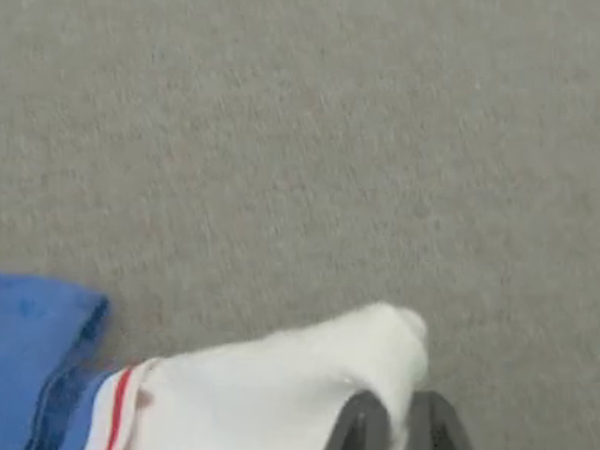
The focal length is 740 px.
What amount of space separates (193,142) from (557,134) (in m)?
0.128

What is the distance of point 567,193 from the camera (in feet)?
0.806

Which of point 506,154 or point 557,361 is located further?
point 506,154

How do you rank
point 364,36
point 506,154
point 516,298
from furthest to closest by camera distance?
point 364,36 > point 506,154 > point 516,298

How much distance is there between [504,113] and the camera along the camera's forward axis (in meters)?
0.269

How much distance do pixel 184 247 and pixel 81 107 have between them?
2.91 inches

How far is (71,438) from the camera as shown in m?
0.177

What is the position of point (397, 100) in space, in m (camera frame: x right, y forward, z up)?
(0.035, 0.276, 0.045)

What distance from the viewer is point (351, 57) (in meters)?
0.290

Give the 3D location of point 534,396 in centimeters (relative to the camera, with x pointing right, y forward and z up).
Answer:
(6.6, 20.3, -4.9)

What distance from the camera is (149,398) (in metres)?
0.163

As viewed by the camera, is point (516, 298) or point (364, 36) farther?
point (364, 36)

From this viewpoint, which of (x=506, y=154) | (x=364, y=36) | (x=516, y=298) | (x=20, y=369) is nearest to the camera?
(x=20, y=369)

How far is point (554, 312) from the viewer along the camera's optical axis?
8.62 inches

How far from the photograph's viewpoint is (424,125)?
0.268m

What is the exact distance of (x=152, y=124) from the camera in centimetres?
27.3

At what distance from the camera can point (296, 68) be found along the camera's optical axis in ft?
0.945

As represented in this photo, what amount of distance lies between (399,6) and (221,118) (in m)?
0.091

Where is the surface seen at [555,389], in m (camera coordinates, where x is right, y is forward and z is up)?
(0.073, 0.204, -0.047)

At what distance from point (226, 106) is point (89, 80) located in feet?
0.171

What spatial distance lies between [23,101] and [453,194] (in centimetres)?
15.6

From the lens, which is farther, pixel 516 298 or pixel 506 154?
pixel 506 154

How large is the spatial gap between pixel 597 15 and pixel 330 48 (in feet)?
0.364
